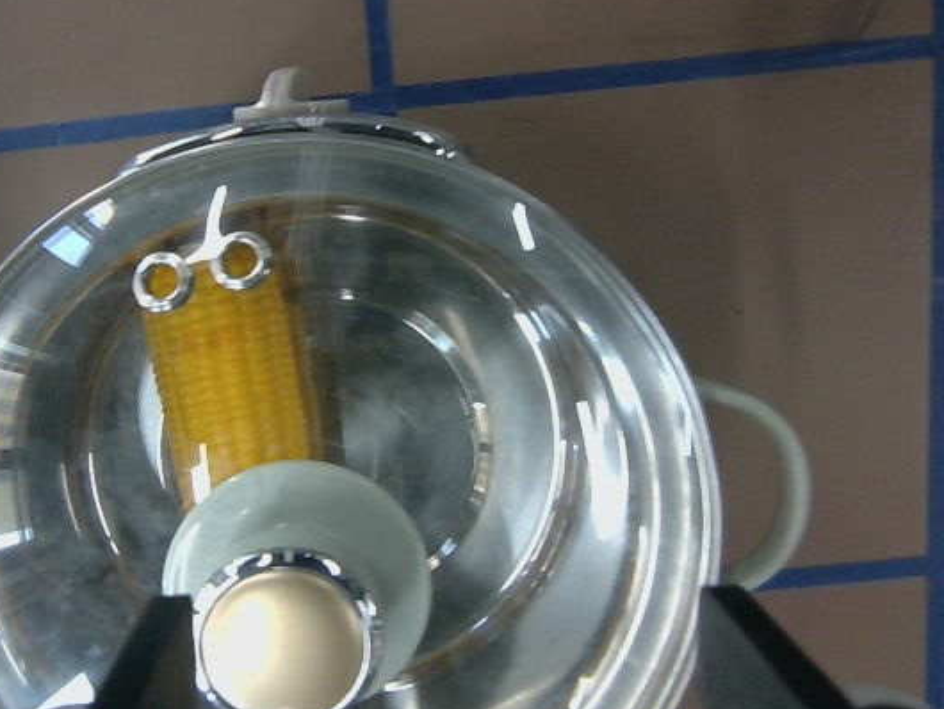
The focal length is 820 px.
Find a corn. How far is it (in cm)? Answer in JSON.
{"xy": [228, 351], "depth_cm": 26.3}
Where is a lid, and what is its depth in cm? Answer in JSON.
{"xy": [471, 360], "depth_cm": 30.7}
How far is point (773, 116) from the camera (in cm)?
34.7
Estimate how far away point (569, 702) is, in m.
0.265
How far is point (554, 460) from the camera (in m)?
0.289
